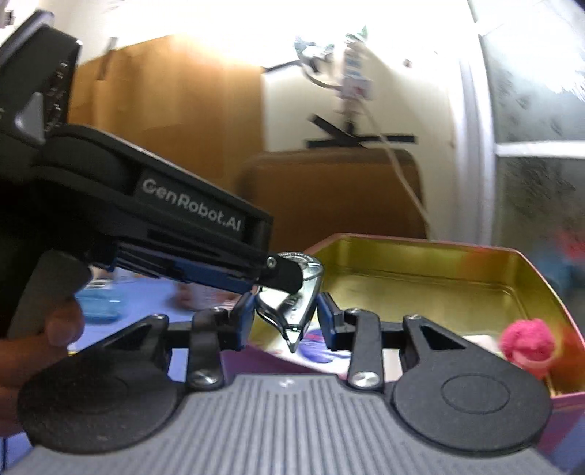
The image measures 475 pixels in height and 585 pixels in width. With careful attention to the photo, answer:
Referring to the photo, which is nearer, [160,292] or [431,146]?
[160,292]

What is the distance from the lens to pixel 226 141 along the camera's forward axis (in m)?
0.497

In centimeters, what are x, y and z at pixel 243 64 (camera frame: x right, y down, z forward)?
(-8.1, -33.6, 45.9)

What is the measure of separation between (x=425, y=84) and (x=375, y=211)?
0.991 feet

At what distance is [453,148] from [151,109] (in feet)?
2.110

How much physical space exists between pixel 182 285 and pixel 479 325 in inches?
15.17

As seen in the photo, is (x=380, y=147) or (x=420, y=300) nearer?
(x=420, y=300)

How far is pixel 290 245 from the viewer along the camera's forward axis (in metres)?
0.495

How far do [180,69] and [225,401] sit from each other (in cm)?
59.5

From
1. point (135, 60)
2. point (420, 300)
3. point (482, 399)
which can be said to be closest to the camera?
point (482, 399)

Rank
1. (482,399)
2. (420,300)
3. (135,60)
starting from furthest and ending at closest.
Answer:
(135,60), (420,300), (482,399)

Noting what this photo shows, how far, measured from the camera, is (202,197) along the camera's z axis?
90 mm

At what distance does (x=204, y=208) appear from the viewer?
0.299ft

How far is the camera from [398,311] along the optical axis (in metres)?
0.308

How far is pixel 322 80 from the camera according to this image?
1.522 ft

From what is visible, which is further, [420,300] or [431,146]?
[431,146]

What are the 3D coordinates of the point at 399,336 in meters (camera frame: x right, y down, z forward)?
(0.040, 0.036, 0.086)

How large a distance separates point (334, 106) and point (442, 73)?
0.269m

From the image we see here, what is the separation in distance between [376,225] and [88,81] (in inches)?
29.46

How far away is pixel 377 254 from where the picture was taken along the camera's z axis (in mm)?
406

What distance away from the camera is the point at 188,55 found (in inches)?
17.84

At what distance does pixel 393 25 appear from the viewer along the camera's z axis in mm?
426

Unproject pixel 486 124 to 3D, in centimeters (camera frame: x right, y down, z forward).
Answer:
(39.6, -21.7, 39.5)
